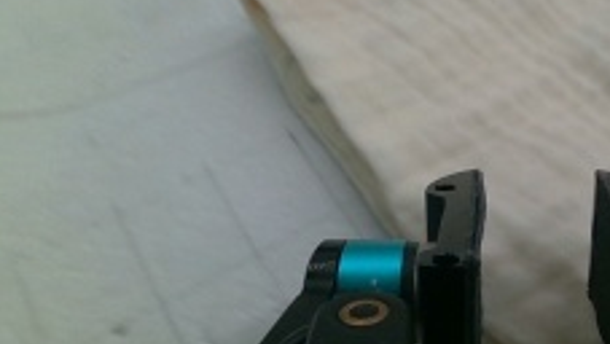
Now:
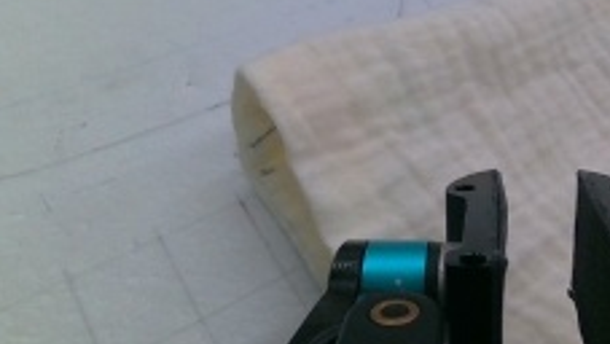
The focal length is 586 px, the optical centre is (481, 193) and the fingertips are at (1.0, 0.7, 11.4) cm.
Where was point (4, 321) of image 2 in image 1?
[55, 255]
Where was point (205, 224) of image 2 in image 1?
[254, 157]
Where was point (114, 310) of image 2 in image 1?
[166, 245]
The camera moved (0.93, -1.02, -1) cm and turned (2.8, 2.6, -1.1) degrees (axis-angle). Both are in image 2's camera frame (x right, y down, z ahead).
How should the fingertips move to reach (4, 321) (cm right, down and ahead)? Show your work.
Same point in image 1: (55, 255)
Lens distortion: small
Without the rotation = (55, 255) rotated by (-2.8, -2.6, 1.1) degrees = (9, 278)
Parallax in y = 278 - 321 = -43 px
Pixels from centre = 278 - 193 = 85 px
Depth = (focal length * move down - pixels from centre * move ahead) / parallax = (586 * (-1.02) - 85 * (-1)) / (-43) = (-597.72 - (-85)) / (-43) = -512.72 / (-43) = 11.9 cm
Right of the camera = (x - centre x) * depth / focal length = (4 - 481) * 11.9 / 586 = -9.7 cm
Down from the camera = (y - centre y) * depth / focal length = (321 - 193) * 11.9 / 586 = 2.6 cm
Offset = (right, down, depth) - fingertips = (-9.7, 2.6, 11.9) - (1.0, 0.7, 11.4) = (-10.7, 1.9, 0.5) cm
If I closed now, would that point be between the fingertips? no
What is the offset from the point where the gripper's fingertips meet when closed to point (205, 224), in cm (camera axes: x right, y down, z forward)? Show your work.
Same point in image 1: (254, 157)
Lens distortion: small
Without the rotation = (254, 157) rotated by (-2.8, -2.6, 1.1) degrees = (224, 181)
Parallax in y = 181 - 224 = -43 px
Pixels from centre = 181 - 193 = -12 px
Depth = (focal length * move down - pixels from centre * move ahead) / parallax = (586 * (-1.02) - (-12) * (-1)) / (-43) = (-597.72 - 12) / (-43) = -609.72 / (-43) = 14.2 cm
Right of the camera = (x - centre x) * depth / focal length = (205 - 481) * 14.2 / 586 = -6.7 cm
Down from the camera = (y - centre y) * depth / focal length = (224 - 193) * 14.2 / 586 = 0.8 cm
Offset = (right, down, depth) - fingertips = (-6.7, 0.8, 14.2) - (1.0, 0.7, 11.4) = (-7.7, 0.1, 2.8) cm
If I closed now, would that point be between the fingertips? no
